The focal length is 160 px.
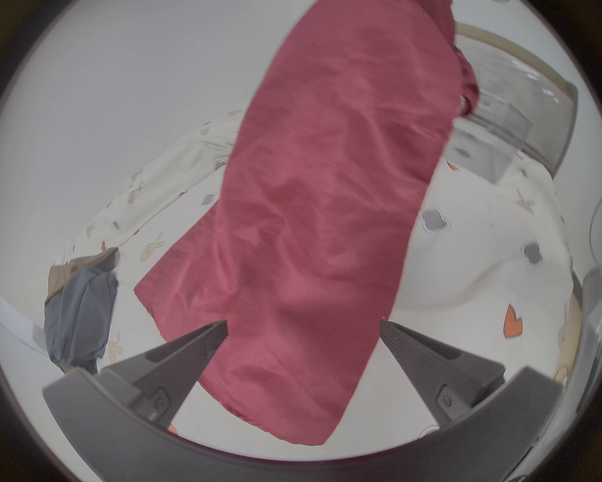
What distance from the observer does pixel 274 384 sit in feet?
0.394

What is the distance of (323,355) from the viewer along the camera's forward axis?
123 millimetres

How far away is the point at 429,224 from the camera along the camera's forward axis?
18.0 cm

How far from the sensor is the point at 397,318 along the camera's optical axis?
134 millimetres

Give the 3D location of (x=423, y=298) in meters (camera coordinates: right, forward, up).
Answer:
(0.126, 0.137, -0.058)

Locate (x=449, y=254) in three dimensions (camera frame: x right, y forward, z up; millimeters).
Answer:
(178, 153, -14)

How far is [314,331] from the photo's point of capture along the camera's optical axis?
5.26 inches

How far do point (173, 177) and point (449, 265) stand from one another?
63.1cm

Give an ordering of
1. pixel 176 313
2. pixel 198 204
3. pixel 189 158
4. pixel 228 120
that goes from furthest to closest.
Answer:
pixel 228 120 → pixel 189 158 → pixel 198 204 → pixel 176 313

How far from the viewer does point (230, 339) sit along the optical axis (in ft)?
0.495

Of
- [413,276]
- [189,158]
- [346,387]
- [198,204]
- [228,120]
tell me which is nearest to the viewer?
[346,387]

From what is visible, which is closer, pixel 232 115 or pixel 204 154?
pixel 204 154

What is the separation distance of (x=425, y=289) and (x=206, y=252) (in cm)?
28.2

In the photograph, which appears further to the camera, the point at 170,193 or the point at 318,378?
the point at 170,193

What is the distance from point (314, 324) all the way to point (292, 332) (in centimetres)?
2.2

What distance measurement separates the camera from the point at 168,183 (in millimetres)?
379

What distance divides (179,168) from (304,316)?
0.514 meters

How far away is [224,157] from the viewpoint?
416 mm

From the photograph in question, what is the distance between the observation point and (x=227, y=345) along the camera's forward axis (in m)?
0.148

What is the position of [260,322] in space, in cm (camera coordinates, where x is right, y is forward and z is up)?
(-4.1, 15.3, -8.2)

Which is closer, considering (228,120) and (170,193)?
(170,193)

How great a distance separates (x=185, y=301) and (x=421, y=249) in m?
0.310

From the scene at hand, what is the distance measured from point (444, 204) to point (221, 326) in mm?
301
